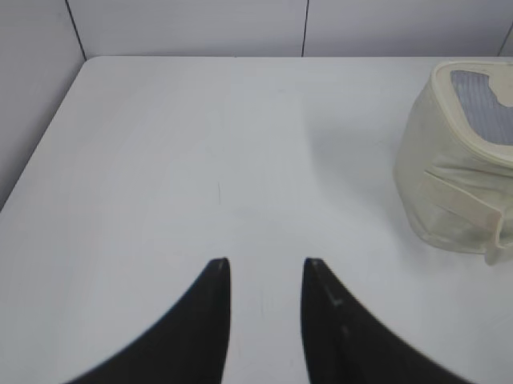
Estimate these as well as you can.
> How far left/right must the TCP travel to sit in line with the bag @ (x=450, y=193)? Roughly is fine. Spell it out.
Right seventeen centimetres
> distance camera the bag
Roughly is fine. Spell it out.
Thirty-seven centimetres
